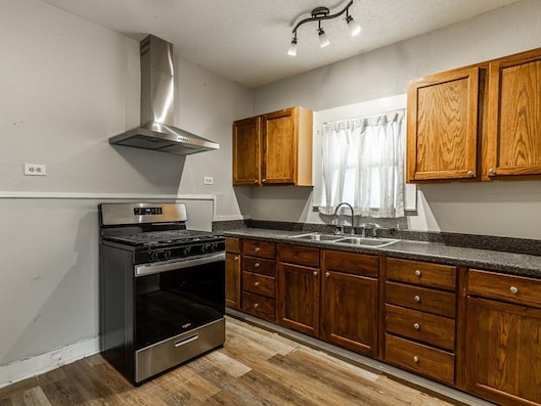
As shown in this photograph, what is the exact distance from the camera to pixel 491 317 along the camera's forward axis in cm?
185

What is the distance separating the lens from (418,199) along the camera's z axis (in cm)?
272

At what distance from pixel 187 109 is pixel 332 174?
1704 millimetres

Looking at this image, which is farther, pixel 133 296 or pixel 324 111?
pixel 324 111

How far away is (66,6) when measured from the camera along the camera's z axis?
88.0 inches

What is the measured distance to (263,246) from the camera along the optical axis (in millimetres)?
2948

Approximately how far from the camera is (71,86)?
2.32 m

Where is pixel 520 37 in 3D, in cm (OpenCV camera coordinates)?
(178, -119, 230)

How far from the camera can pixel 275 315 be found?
2.87 metres

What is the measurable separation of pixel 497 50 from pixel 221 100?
8.51ft

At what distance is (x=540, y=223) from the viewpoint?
219cm

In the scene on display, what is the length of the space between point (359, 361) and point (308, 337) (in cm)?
48

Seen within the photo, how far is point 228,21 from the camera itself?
8.15 ft

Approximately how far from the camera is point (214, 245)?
8.24 ft

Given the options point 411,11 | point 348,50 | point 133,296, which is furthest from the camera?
point 348,50

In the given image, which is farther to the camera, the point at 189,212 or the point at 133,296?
the point at 189,212

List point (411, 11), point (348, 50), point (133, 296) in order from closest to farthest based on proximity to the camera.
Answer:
1. point (133, 296)
2. point (411, 11)
3. point (348, 50)

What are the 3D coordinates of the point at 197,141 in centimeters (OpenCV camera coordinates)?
(-64, -54, 265)

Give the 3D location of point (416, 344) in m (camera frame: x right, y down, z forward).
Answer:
(1.00, 0.97, 2.11)

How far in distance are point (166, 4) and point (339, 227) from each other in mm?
2454

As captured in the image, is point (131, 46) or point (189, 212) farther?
point (189, 212)

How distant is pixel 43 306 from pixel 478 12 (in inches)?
156

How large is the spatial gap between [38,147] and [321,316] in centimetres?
257
